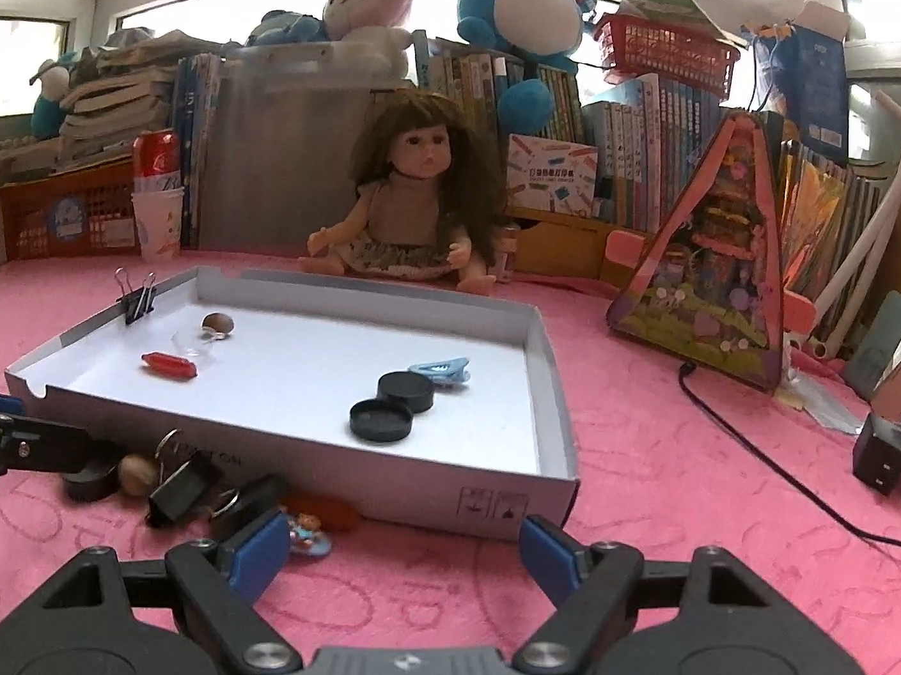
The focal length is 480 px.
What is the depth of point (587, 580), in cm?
8.0
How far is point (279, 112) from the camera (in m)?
0.546
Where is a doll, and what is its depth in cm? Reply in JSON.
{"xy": [423, 217], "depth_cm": 50.7}
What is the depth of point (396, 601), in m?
0.159
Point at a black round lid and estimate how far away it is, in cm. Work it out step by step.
Position in the image: (412, 390)
Endpoints: (380, 378), (433, 401)
Size in the image = √((433 - 380)² + (401 - 378)²) = 58 px
Real size ≈ 3.4 cm
Depth = focal length · real size / size in the image = 480 · 3.4 / 58 = 28.1 cm
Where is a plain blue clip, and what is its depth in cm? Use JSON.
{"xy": [444, 373], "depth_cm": 29.7}
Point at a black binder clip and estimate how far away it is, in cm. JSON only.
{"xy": [135, 301], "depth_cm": 31.2}
